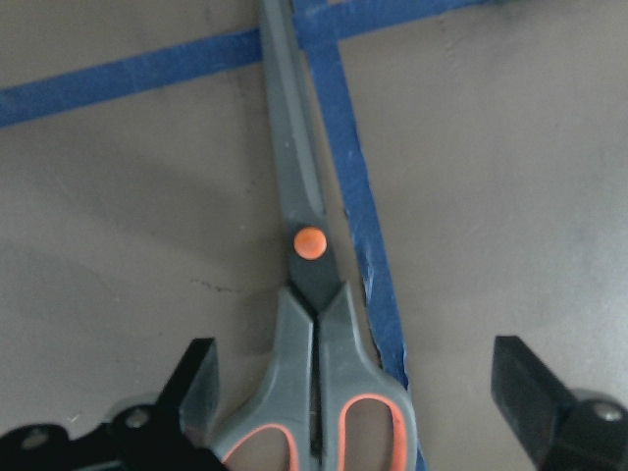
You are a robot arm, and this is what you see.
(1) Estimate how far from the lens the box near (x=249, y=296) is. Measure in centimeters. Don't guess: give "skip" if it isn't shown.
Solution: skip
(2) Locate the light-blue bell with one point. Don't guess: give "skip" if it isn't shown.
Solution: skip
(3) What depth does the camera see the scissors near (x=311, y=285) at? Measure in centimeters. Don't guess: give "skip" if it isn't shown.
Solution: 15.5
